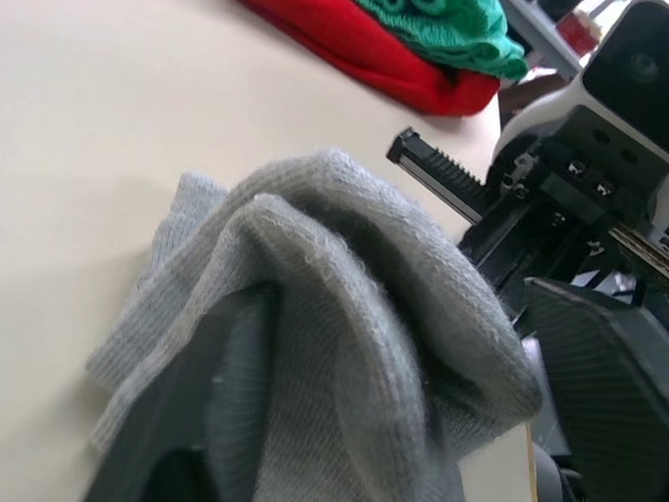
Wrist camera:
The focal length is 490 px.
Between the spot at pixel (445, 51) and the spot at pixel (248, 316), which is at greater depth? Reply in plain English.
The spot at pixel (445, 51) sits farther back.
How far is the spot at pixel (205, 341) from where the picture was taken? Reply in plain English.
It's roughly 73 millimeters from the lens.
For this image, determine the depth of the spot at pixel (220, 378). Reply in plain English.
66 millimeters, roughly.
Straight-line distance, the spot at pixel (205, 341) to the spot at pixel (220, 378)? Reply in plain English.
Approximately 9 millimeters.
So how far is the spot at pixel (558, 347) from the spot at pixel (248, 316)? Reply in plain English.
Around 52 millimeters, point to point.
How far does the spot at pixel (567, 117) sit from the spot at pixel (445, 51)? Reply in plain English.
It comes to 228 millimeters.
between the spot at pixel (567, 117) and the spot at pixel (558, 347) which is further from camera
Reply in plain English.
The spot at pixel (567, 117) is the farther one.
